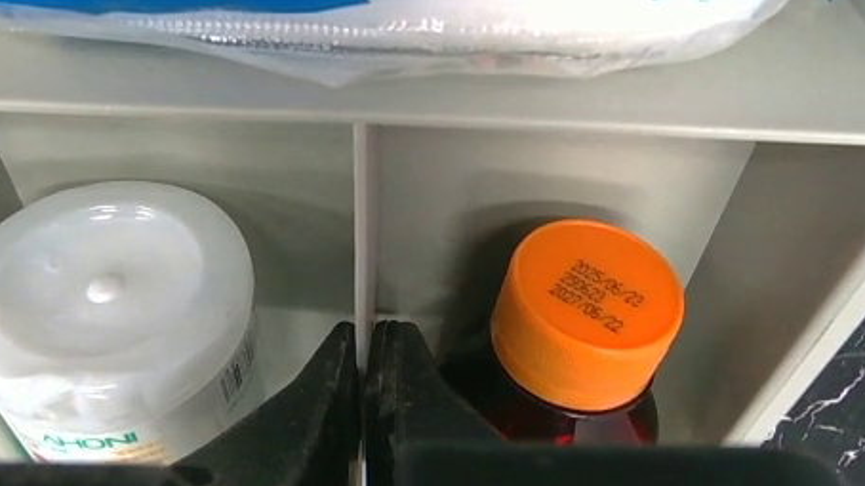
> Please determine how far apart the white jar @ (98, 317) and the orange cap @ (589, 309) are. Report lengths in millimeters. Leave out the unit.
71
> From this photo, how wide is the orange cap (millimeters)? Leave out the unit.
26
